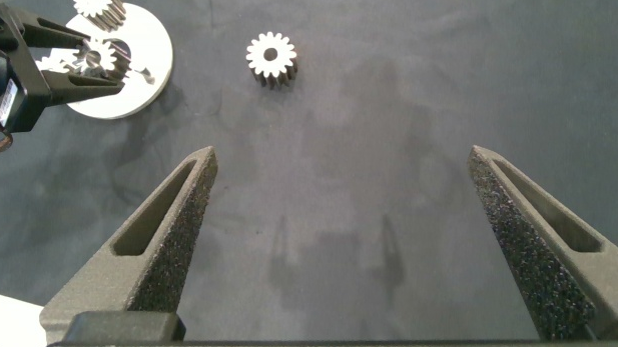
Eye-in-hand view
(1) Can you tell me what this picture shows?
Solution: A robot's open gripper jaws hover over a dark grey surface with a small pale gear lying on it, while another black gripper reaches over a white disc with more gears in the upper left corner.
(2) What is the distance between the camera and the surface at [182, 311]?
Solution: 324 mm
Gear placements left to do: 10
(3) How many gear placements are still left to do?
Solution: 10 gear placements
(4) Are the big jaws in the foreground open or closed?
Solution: They are wide open, with a clear gap between them.
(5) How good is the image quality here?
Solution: It is somewhat grainy, but the main shapes are easy to make out.
